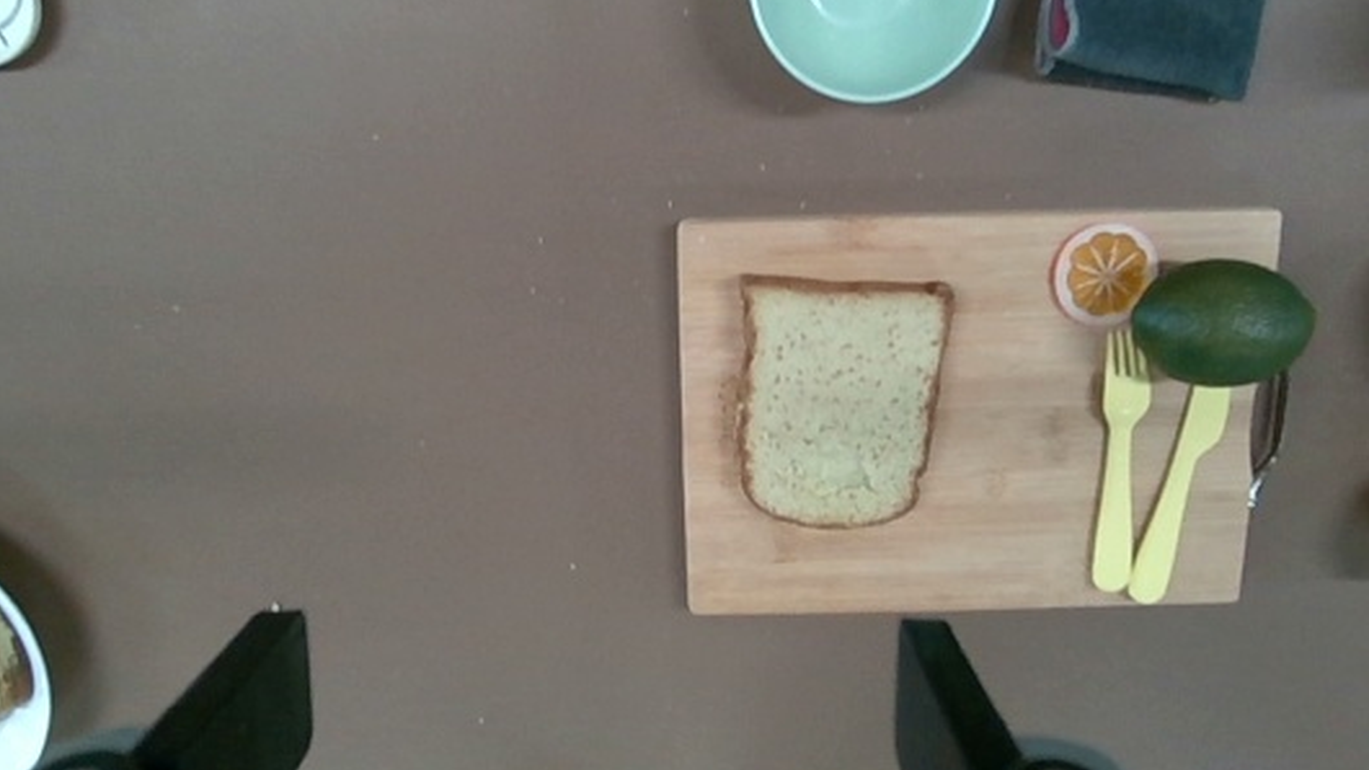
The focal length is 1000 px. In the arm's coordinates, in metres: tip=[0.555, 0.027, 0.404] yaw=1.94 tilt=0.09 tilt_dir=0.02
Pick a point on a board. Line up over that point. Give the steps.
Board: pixel (982, 412)
Going straight down, the gripper lands at: (672, 241)
Error right in the picture ≈ 0.176 m
Error up in the picture ≈ -0.098 m
Picture right, in the arm's axes = (cos(yaw), sin(yaw)) = (cos(1.94), sin(1.94)) = (-0.361, 0.933)
Picture up, in the arm's axes = (-sin(yaw), cos(yaw)) = (-0.933, -0.361)
Move = error right × picture right + error up × picture up = 0.176 × (-0.361, 0.933) + (-0.098) × (-0.933, -0.361) = (0.028, 0.200) m
New position = tip + move = (0.555, 0.027) + (0.028, 0.200) = (0.583, 0.227) m
Distance to move = √(0.028² + 0.200²) = 0.202 m
Lined up before moving (within 0.02 m)? 0.202 ≥ 0.02, so no
